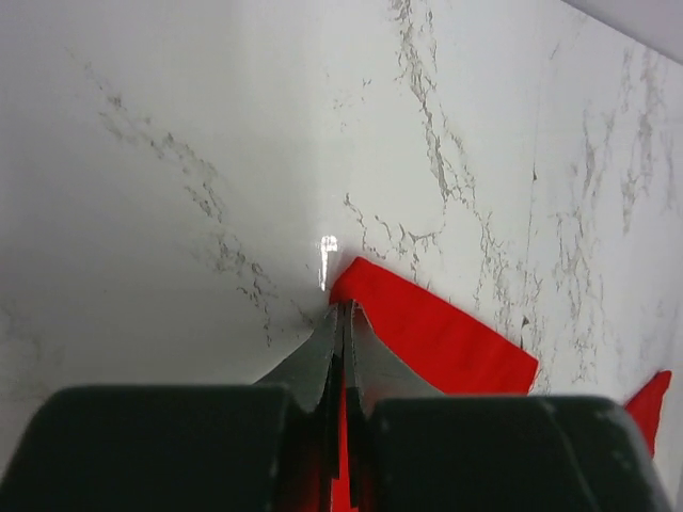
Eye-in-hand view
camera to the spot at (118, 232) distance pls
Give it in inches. 4.1
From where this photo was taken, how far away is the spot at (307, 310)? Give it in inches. 5.7
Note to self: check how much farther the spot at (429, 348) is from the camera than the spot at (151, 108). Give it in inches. 3.1
